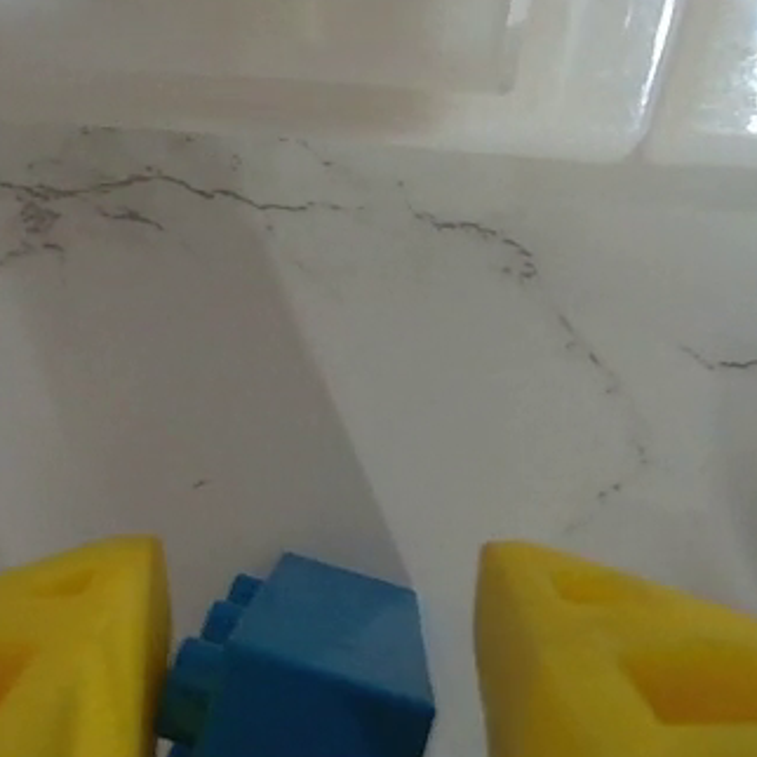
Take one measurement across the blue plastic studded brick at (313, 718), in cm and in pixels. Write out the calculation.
Physical span ~ 2.5 cm
Edges: (163, 704), (429, 729)
Span in pixels = sqrt((429 - 163)**2 + (729 - 704)**2) = 267 px
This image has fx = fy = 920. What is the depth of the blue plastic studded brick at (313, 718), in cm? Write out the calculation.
Distance = focal length * physical span / span in pixels = 920 * 2.5 / 267 = 8.6 cm
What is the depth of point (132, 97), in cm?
10.3
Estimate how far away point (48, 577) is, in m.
0.08
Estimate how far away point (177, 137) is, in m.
0.13
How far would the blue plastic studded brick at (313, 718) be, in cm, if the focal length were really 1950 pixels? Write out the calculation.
Distance = focal length * physical span / span in pixels = 1950 * 2.5 / 267 = 18.3 cm
